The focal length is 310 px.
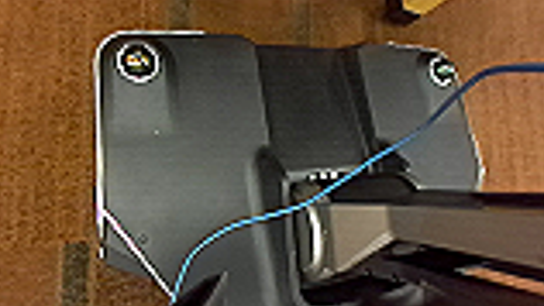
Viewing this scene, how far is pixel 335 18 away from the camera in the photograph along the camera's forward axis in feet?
2.953

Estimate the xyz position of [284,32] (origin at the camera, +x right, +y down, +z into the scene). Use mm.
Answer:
(32, -323, 838)

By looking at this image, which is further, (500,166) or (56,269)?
(500,166)

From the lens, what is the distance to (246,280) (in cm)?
40.4

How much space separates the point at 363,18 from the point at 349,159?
1.950ft

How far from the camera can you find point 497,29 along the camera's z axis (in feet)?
3.753

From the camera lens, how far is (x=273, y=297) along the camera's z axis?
1.318ft

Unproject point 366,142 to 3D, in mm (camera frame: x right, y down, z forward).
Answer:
(163, -18, 540)

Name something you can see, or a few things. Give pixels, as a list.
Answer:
- thin blue cable (383, 153)

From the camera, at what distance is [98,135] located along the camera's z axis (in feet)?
1.292

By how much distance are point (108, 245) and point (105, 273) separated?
0.316 m

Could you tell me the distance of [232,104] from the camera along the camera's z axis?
457 mm

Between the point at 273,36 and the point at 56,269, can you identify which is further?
the point at 273,36

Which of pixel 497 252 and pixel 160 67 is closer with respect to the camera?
pixel 497 252

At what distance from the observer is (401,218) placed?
0.900ft

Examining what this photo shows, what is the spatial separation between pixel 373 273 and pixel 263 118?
0.256 m

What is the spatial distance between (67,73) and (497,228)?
2.492 feet

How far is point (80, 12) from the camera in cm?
67.3
